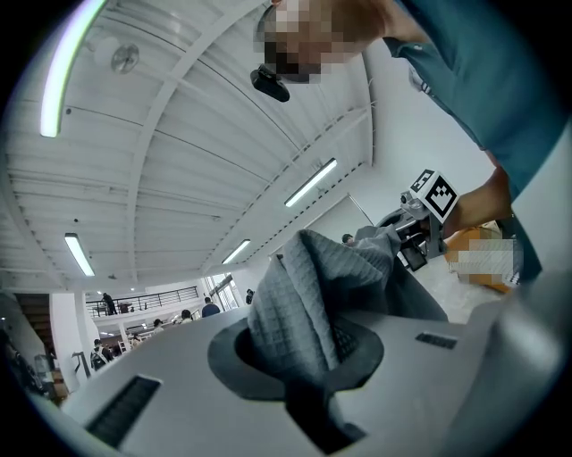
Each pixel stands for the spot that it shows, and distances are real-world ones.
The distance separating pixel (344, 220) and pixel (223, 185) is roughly 320 cm.
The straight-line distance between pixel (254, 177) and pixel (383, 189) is 321 cm.
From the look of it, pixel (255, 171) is 224 cm from the camera.
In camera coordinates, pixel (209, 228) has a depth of 283 cm.
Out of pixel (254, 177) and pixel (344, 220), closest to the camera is pixel (254, 177).
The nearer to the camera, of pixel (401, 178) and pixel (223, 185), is pixel (223, 185).
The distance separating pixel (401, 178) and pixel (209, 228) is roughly 482 cm.
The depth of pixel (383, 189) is 304 cm.
